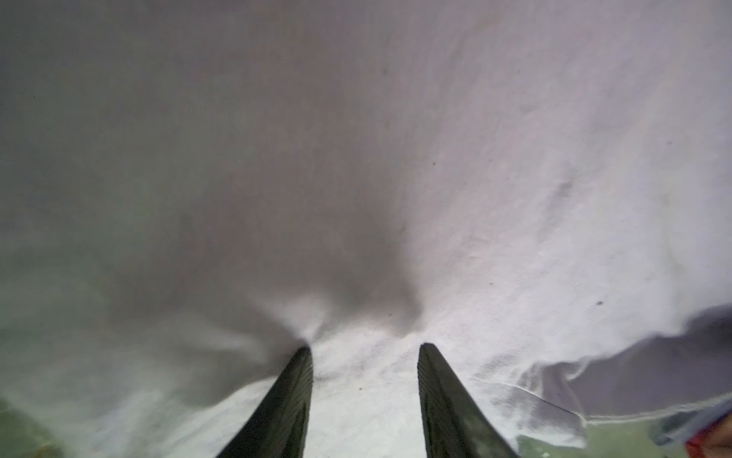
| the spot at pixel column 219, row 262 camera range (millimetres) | 70 |
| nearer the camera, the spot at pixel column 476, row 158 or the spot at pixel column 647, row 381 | spot at pixel column 476, row 158 |
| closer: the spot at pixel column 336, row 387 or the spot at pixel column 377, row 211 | spot at pixel column 377, row 211 |
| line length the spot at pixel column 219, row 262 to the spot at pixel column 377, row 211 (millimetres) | 46 |
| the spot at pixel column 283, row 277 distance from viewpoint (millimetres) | 78 |
